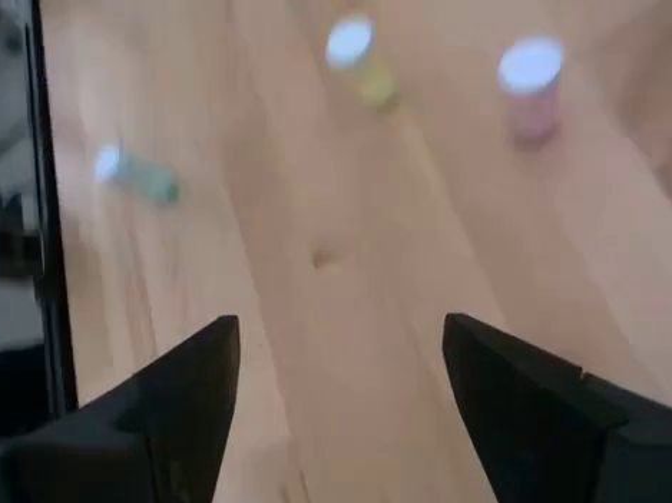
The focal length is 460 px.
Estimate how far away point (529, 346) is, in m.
0.089
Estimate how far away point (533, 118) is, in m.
0.229
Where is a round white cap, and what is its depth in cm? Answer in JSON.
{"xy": [109, 162], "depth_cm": 32.3}
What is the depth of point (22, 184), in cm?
46.2
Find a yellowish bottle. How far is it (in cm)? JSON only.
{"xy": [354, 59], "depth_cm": 25.1}
